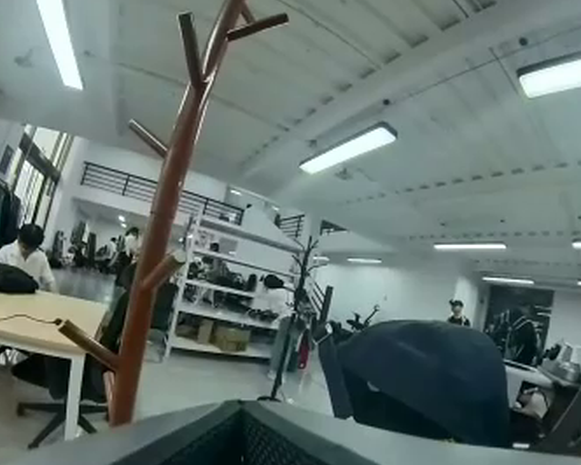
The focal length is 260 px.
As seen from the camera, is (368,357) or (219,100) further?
(219,100)

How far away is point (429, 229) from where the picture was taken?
4.853 metres

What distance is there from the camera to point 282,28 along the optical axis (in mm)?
1643

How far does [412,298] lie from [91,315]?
5.730m

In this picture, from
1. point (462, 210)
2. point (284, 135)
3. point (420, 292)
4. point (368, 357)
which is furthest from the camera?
point (420, 292)

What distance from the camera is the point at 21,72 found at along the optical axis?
181.8cm

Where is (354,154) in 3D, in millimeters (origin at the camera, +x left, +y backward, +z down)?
(-586, -2441, -709)

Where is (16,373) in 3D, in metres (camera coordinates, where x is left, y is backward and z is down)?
(1.315, -0.745, 0.656)

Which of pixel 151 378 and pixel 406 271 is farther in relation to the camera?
pixel 406 271

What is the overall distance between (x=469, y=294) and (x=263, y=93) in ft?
18.289

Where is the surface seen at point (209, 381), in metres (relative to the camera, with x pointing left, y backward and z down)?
(0.811, -2.388, 1.561)

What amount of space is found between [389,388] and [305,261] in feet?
7.849

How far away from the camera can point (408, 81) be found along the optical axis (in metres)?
1.711

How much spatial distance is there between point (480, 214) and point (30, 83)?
607.8 cm

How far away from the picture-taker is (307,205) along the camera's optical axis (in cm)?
466.9

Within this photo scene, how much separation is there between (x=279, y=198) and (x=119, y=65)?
2983mm

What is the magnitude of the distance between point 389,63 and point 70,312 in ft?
8.650

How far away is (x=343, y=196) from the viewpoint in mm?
4404

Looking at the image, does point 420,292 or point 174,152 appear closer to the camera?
point 174,152

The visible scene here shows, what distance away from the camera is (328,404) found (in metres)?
2.594

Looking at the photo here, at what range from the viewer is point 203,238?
3.298m

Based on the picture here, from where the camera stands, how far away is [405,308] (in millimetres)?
5503

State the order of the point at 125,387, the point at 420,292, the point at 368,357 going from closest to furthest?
the point at 368,357, the point at 125,387, the point at 420,292
